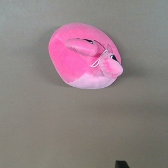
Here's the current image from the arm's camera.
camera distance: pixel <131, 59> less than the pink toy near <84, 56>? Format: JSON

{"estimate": false}

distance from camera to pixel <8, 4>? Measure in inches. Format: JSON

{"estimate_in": 21}

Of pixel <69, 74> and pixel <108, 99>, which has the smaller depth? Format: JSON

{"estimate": "pixel <69, 74>"}

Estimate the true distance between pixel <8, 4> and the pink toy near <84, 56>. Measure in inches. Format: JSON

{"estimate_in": 11}

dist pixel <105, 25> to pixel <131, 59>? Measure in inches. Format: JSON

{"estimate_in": 4}

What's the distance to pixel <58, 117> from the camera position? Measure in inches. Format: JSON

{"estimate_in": 24}

